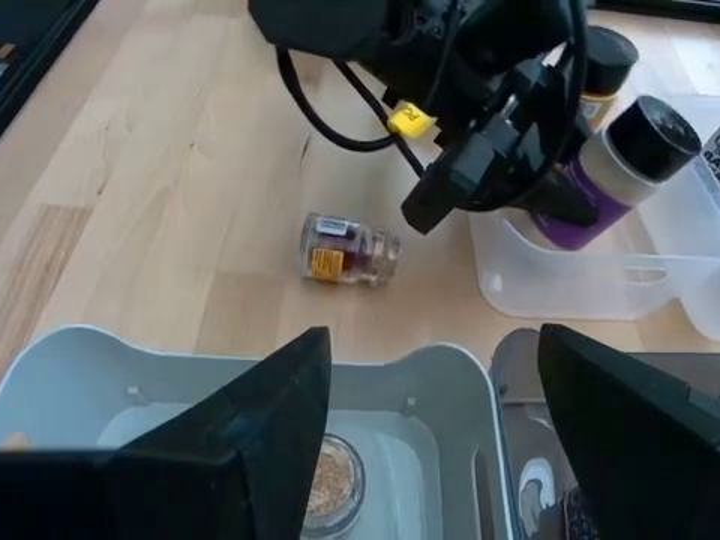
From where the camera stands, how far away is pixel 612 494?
7.6 centimetres

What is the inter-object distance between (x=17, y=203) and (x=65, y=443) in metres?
0.211

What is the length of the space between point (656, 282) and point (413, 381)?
0.164 metres

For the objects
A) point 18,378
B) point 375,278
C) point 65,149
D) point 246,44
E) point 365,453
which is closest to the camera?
point 18,378

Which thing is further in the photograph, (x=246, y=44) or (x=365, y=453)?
(x=246, y=44)

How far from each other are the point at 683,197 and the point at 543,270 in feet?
0.421

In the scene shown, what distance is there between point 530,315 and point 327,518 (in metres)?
0.196

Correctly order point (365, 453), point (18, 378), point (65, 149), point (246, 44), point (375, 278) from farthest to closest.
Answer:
point (246, 44) > point (65, 149) > point (375, 278) > point (365, 453) > point (18, 378)

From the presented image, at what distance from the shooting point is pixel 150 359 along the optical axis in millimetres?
238

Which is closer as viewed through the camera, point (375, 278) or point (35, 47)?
point (375, 278)

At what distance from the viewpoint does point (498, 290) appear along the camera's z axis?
12.20 inches

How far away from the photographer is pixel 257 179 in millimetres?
392

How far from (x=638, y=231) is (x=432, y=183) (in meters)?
0.225

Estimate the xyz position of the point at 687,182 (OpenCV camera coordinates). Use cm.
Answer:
(22.1, -5.9, 31.6)

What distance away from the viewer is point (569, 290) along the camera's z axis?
0.302 meters

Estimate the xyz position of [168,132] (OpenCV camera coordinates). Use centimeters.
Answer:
(-16.1, -11.6, 41.9)

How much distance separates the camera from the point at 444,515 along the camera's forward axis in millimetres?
247

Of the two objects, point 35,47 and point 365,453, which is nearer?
point 365,453

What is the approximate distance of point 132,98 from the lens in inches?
17.43

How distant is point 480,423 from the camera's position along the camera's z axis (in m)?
0.215

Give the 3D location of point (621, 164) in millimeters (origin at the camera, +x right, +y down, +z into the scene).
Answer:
(148, -60, 268)

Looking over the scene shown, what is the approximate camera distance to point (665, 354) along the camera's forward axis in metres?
0.249

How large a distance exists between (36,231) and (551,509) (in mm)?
374
